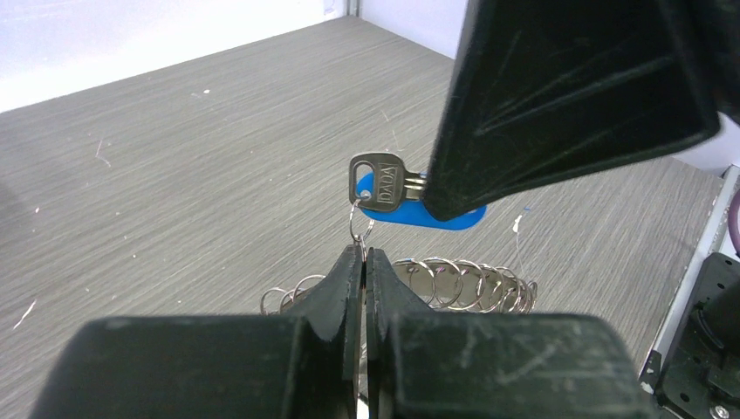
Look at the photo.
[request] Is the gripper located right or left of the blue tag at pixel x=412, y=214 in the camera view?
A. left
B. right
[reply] A. left
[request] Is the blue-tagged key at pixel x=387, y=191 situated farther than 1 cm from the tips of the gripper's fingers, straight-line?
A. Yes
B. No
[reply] A. Yes
